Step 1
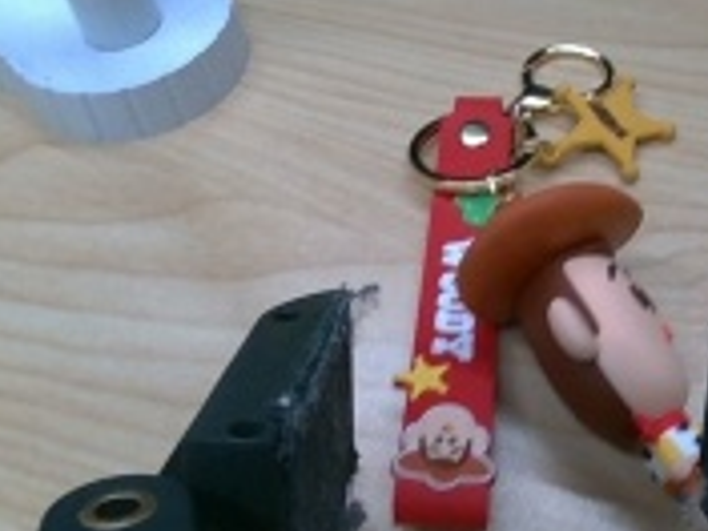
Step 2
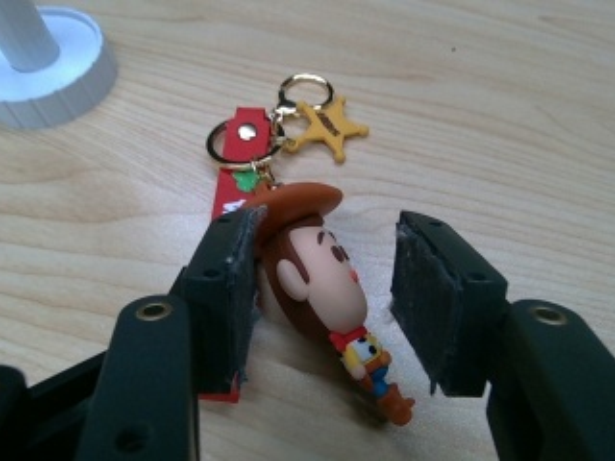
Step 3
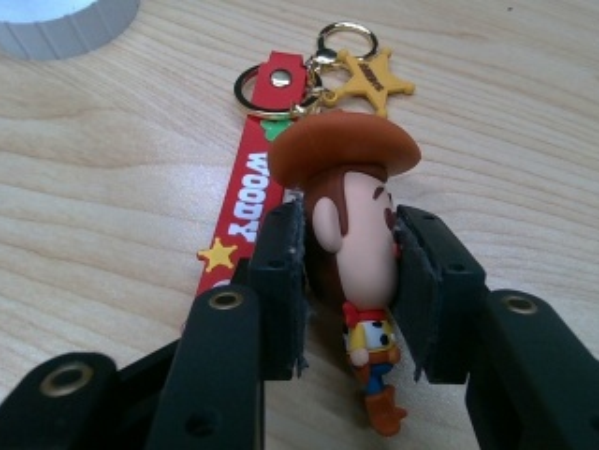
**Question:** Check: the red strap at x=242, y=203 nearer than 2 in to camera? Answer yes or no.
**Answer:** No.

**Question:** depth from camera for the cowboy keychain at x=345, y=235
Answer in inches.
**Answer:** Around 3.3 in.

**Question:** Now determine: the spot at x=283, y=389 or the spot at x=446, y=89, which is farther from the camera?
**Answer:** The spot at x=446, y=89.

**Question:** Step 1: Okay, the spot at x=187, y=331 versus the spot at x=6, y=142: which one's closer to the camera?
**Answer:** The spot at x=187, y=331.

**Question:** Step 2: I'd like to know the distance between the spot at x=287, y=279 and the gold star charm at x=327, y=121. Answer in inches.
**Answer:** Around 3.6 in.

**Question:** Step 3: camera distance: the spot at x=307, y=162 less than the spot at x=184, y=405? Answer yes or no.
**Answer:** No.

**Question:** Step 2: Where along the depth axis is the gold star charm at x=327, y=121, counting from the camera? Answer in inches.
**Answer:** Around 6.6 in.

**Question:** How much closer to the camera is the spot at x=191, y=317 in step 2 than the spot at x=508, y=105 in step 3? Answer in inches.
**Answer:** 2.8 in.

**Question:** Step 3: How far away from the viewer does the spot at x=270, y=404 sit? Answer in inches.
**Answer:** Around 4.0 in.

